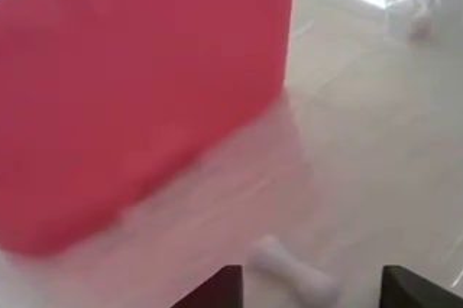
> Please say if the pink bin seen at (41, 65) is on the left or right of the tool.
left
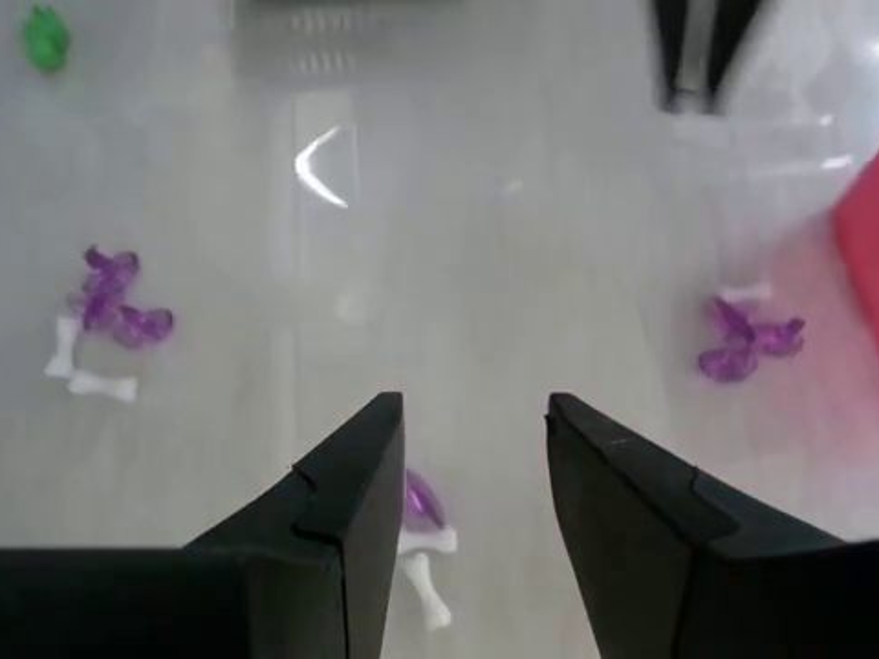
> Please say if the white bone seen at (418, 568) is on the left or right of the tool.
left
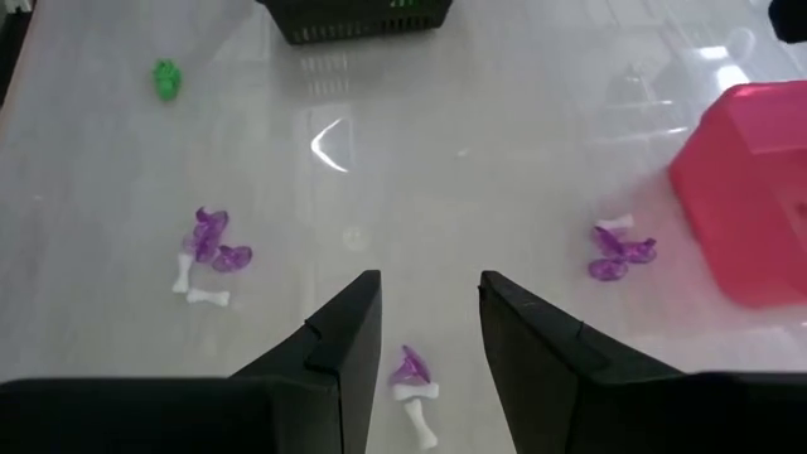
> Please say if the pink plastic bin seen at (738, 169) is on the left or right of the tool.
right
